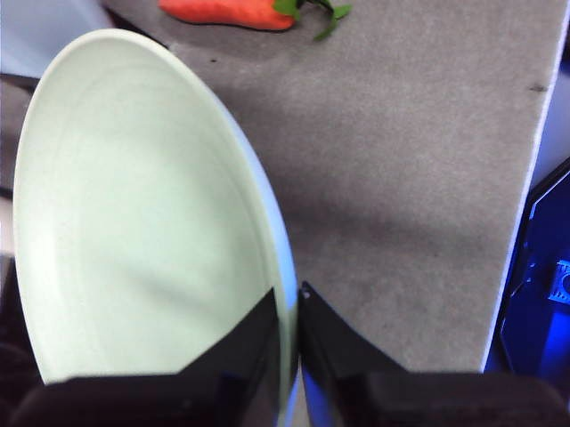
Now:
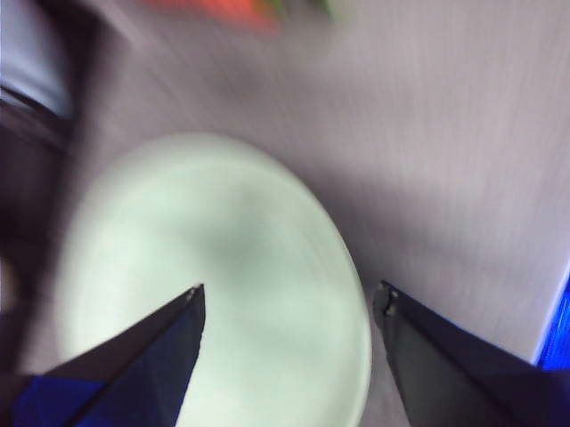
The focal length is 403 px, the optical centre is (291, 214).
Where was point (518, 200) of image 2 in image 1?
[489, 133]
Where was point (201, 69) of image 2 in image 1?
[235, 64]
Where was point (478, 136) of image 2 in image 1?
[455, 89]
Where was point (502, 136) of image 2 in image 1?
[472, 87]
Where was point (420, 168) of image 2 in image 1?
[414, 119]
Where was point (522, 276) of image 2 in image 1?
[497, 188]
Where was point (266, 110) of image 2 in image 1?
[290, 90]
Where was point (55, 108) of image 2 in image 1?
hidden
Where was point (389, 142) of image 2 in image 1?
[389, 102]
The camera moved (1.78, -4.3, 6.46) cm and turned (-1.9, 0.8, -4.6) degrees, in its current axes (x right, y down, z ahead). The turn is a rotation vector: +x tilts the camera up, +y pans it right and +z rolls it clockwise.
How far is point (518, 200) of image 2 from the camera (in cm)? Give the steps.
Match in image 1: (489, 133)
Lens distortion: small
Without the rotation = (489, 133) rotated by (1.9, -0.8, 4.6) degrees = (490, 136)
Parallax in y = 136 - 200 = -64 px
Pixels from centre = 136 - 214 = -78 px
Depth = (focal length × move down - pixels from centre × move ahead) / parallax = (403 × (-4.3) - (-78) × 6.46) / (-64) = (-1732.9 - (-503.88)) / (-64) = -1229.02 / (-64) = 19.2 cm
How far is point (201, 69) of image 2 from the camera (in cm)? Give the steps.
Match in image 1: (235, 64)
Lens distortion: small
Without the rotation = (235, 64) rotated by (1.9, -0.8, 4.6) degrees = (241, 44)
Parallax in x = 241 - 201 = 40 px
Pixels from centre = 241 - 291 = -50 px
Depth = (focal length × move right - pixels from centre × move ahead) / parallax = (403 × 1.78 - (-50) × 6.46) / 40 = (717.34 - (-323)) / 40 = 1040.34 / 40 = 26.0 cm
